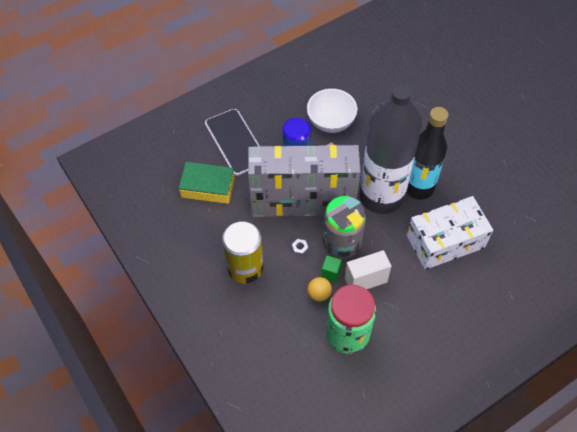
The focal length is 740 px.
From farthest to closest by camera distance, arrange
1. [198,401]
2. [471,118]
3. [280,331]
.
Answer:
[198,401] > [471,118] > [280,331]

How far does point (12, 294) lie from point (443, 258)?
1.300 metres

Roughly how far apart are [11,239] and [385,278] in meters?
0.633

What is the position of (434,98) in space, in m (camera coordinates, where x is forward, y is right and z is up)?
(1.560, 0.308, 0.249)

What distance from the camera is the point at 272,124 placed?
152.9 cm

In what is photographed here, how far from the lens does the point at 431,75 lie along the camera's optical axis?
159.1 centimetres

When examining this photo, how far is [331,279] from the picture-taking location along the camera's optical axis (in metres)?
1.341

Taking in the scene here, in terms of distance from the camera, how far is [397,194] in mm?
1366

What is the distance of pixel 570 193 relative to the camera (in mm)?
1439

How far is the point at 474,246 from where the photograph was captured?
1353mm

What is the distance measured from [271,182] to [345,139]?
0.262 m

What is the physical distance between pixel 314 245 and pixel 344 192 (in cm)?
11.9

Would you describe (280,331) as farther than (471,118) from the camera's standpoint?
No

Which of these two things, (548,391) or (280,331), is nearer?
(280,331)

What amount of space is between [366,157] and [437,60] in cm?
42.3

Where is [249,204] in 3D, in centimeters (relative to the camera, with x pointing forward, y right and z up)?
(143.2, -7.5, 2.2)

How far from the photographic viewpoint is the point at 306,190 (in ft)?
4.390

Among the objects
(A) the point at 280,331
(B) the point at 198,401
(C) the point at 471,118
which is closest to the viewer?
(A) the point at 280,331

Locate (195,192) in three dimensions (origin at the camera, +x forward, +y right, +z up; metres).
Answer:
(1.414, -0.177, 0.045)

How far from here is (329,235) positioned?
1315 millimetres

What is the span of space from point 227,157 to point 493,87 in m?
0.588

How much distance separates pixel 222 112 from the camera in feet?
5.070
